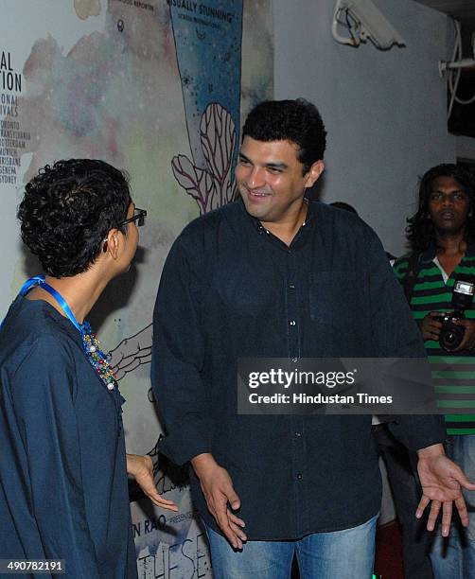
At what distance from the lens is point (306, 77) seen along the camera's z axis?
13.8 feet

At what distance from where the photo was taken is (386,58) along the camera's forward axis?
491 cm

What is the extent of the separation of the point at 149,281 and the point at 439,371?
1.13 meters

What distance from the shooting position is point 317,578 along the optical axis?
2.24 metres

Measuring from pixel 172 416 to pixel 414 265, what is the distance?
5.00 feet

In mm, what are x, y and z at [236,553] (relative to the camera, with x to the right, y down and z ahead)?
(-4, 657, 2193)

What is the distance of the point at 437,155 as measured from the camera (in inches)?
217

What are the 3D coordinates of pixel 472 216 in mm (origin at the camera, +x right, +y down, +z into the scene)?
(928, -289, 3484)

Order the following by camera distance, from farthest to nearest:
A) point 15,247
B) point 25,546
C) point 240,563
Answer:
point 15,247, point 240,563, point 25,546

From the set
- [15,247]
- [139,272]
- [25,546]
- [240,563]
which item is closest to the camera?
[25,546]

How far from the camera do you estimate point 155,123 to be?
10.7ft

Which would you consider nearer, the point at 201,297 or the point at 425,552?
the point at 201,297

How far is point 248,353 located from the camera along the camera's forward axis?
219cm

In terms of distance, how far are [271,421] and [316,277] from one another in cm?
38

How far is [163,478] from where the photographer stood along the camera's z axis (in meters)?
3.41

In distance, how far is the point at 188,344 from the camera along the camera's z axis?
223 cm

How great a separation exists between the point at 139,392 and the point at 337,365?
1.21m

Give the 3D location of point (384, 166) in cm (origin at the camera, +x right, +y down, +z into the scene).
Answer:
(82, -68, 490)

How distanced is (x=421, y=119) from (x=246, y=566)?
3.72m

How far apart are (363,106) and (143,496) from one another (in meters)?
2.47

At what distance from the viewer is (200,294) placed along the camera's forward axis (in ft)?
7.36

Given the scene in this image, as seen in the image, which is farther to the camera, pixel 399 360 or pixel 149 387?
pixel 149 387
